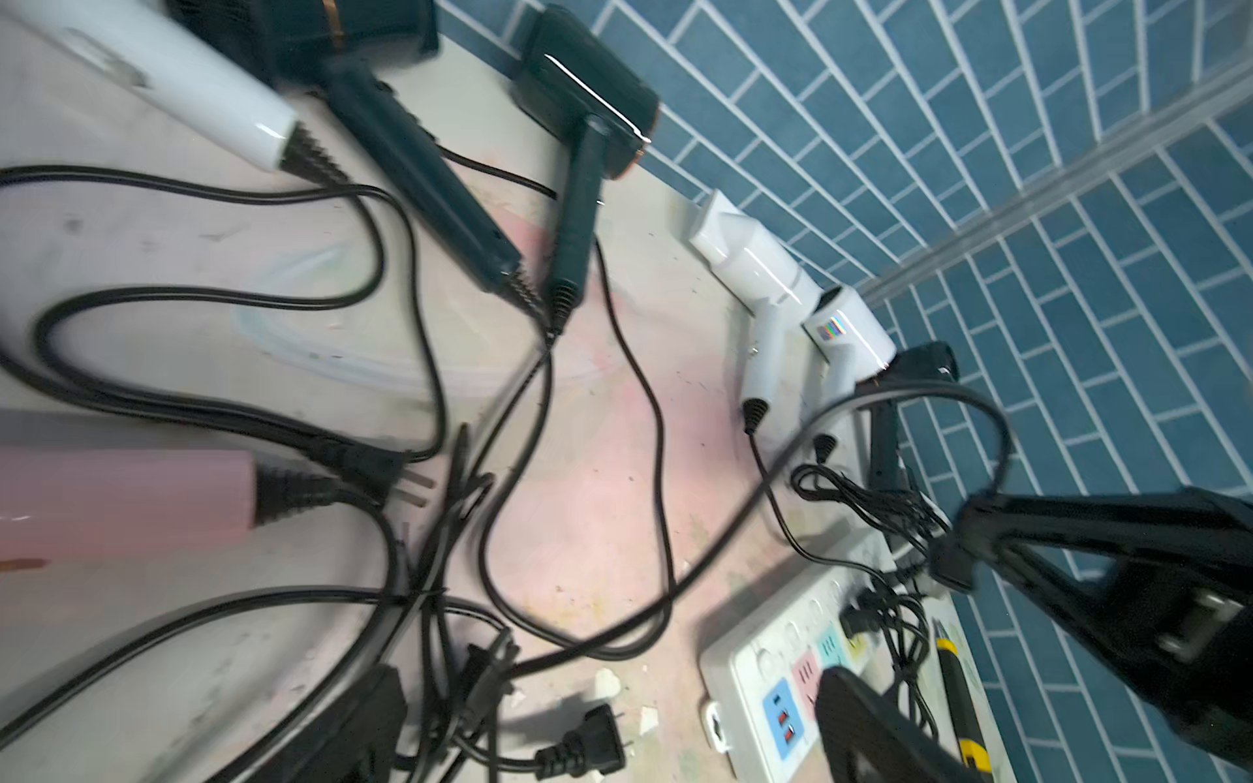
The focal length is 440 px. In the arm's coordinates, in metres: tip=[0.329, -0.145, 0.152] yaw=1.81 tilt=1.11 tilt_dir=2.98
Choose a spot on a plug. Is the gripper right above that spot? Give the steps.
Plug: at (589, 748)
Where the gripper would land: (417, 673)
Offset right in the picture ~ 0.082 m
Offset up in the picture ~ -0.029 m
Picture right, in the arm's axes = (cos(yaw), sin(yaw)) = (cos(1.81), sin(1.81)) = (-0.237, 0.972)
Picture up, in the arm's axes = (-sin(yaw), cos(yaw)) = (-0.972, -0.237)
Move = offset right * picture right + offset up * picture up = 0.082 * (-0.237, 0.972) + (-0.029) * (-0.972, -0.237) = (0.009, 0.087) m
Target = tip + move = (0.329, -0.145) + (0.009, 0.087) = (0.338, -0.058) m
Distance to move = sqrt(0.009**2 + 0.087**2) = 0.087 m
Lined up (within 0.02 m)? 0.087 >= 0.02, so no
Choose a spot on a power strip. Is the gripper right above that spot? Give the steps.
Power strip: at (763, 667)
Where the gripper would land: (417, 673)
Offset right in the picture ~ 0.209 m
Offset up in the picture ~ 0.003 m
Picture right, in the arm's axes = (cos(yaw), sin(yaw)) = (cos(1.81), sin(1.81)) = (-0.237, 0.972)
Picture up, in the arm's axes = (-sin(yaw), cos(yaw)) = (-0.972, -0.237)
Move = offset right * picture right + offset up * picture up = 0.209 * (-0.237, 0.972) + 0.003 * (-0.972, -0.237) = (-0.052, 0.202) m
Target = tip + move = (0.329, -0.145) + (-0.052, 0.202) = (0.277, 0.057) m
Distance to move = sqrt((-0.052)**2 + 0.202**2) = 0.209 m
Lined up (within 0.02 m)? 0.209 >= 0.02, so no
